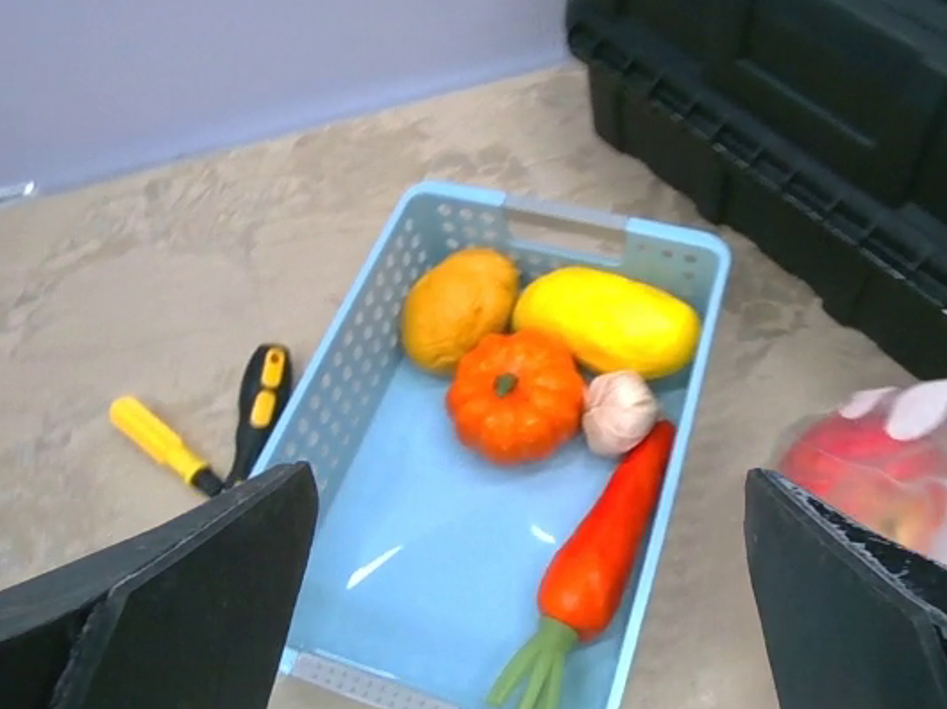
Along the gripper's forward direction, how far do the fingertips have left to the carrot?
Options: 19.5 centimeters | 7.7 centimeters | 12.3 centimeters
12.3 centimeters
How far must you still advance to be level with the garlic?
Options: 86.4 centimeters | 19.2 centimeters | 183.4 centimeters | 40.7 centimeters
19.2 centimeters
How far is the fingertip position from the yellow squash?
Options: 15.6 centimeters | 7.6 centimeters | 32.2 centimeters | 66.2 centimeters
32.2 centimeters
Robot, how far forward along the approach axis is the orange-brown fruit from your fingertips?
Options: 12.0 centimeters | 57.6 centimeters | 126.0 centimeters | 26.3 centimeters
26.3 centimeters
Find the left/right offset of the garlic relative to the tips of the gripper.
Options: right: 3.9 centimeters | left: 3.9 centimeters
right: 3.9 centimeters
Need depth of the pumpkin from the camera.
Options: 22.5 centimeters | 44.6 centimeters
44.6 centimeters
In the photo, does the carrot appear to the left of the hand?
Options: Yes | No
No
